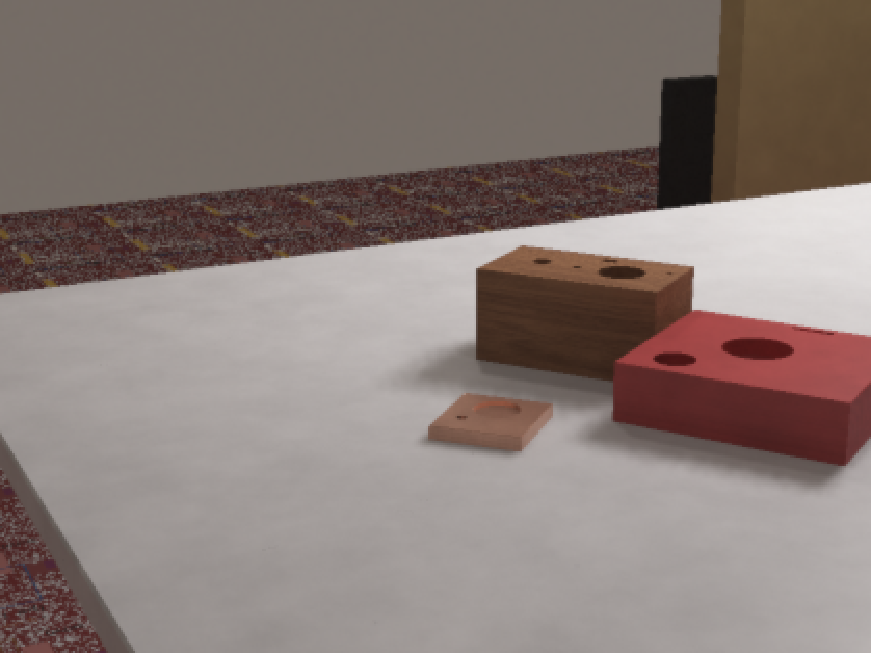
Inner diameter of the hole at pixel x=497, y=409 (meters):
0.034
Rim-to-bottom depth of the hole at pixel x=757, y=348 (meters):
0.013
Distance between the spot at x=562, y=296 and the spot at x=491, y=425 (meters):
0.158
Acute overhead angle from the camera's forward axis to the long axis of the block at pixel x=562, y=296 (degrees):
61
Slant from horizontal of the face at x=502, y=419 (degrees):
5
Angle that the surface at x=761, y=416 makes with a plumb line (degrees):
0
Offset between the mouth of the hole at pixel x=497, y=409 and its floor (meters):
0.003
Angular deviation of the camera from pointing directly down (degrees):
73
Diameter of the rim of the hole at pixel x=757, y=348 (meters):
0.052
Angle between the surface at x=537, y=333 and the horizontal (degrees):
90
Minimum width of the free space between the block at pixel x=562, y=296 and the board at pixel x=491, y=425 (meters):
0.090
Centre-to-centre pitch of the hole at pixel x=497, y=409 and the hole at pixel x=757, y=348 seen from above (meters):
0.192
